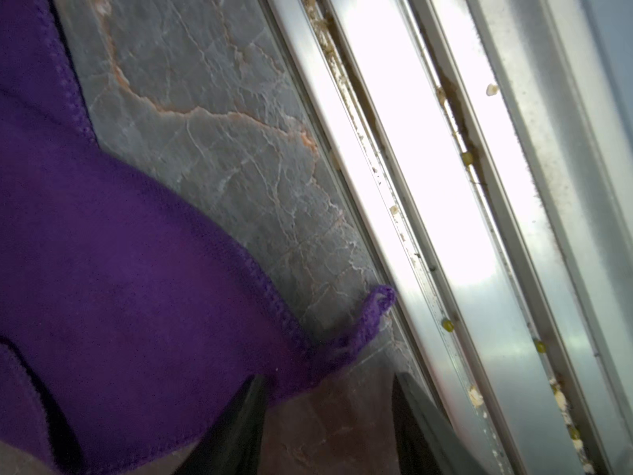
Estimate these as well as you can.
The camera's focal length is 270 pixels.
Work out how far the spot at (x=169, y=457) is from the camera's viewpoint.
The depth is 132 millimetres.
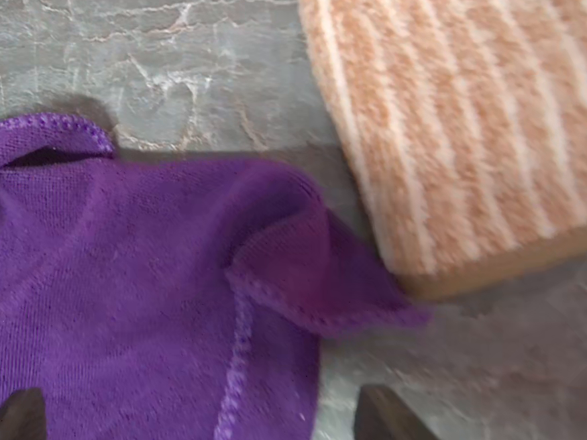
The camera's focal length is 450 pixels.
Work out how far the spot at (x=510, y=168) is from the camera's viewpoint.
The depth is 171 millimetres.
